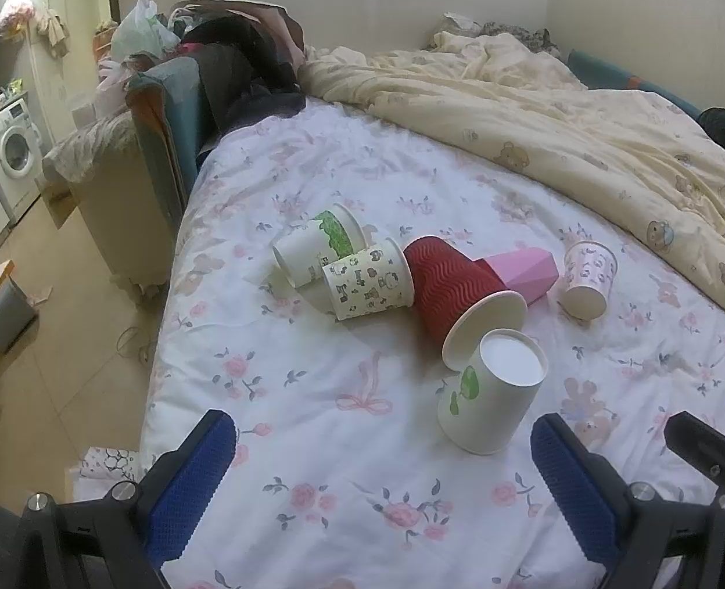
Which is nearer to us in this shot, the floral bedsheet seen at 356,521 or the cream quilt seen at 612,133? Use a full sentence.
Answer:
When the floral bedsheet seen at 356,521 and the cream quilt seen at 612,133 are compared by distance to the camera, the closer is the floral bedsheet.
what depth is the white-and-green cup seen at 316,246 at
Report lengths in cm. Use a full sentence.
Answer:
In this image, the depth of the white-and-green cup seen at 316,246 is roughly 34.6 cm.
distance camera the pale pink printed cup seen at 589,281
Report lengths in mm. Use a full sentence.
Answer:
Along the camera's viewing axis, the pale pink printed cup seen at 589,281 is 320 mm out.
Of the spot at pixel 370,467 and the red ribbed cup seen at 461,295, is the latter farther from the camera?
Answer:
Yep
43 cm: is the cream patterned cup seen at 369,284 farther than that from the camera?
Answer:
Nope
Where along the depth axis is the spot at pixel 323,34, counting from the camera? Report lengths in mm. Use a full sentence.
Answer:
The spot at pixel 323,34 appears at a camera distance of 1242 mm.
